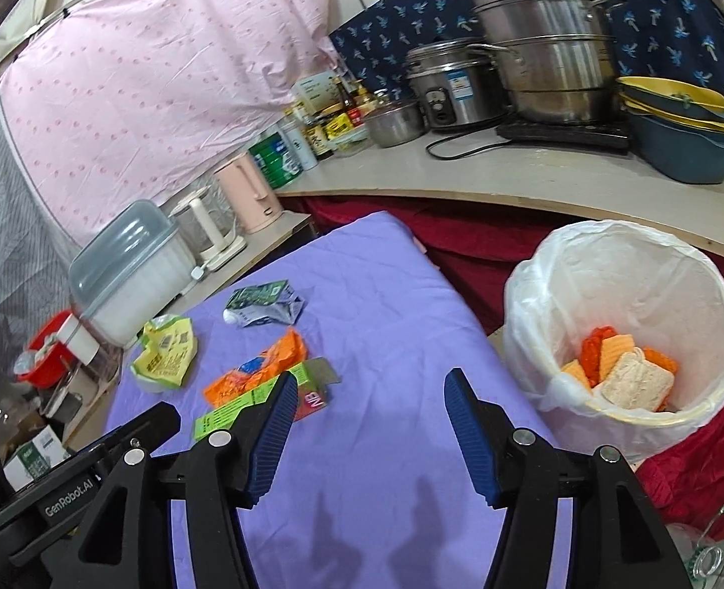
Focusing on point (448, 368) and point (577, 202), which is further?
point (577, 202)

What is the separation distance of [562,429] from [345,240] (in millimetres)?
453

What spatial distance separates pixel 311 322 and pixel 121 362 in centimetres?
69.4

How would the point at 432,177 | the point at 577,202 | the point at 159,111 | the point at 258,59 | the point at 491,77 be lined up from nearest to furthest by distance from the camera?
1. the point at 577,202
2. the point at 432,177
3. the point at 491,77
4. the point at 159,111
5. the point at 258,59

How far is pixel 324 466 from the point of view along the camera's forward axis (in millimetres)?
243

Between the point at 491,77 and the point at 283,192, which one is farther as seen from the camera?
the point at 283,192

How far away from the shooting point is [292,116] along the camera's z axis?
43.18 inches

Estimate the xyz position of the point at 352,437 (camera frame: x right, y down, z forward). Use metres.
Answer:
(-0.009, 0.128, 0.258)

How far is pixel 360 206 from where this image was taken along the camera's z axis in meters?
0.752

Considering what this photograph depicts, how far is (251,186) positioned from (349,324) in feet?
2.212

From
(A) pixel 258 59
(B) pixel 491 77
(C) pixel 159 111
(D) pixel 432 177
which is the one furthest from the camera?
(A) pixel 258 59

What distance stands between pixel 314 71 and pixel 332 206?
0.750 metres

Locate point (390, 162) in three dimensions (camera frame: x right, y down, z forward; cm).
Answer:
(6.9, -32.9, 72.2)

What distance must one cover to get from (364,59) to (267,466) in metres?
1.384

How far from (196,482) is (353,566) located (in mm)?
193

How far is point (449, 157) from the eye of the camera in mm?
579

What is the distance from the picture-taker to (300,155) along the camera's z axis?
3.346 feet

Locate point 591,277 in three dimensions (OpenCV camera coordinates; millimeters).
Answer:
(288, -22, 314)

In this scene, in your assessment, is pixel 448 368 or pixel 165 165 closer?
pixel 448 368

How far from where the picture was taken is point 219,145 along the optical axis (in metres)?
0.930

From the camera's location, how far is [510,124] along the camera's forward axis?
51.5 centimetres

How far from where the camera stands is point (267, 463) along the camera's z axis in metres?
0.077

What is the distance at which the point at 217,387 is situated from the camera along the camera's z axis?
35.3 centimetres
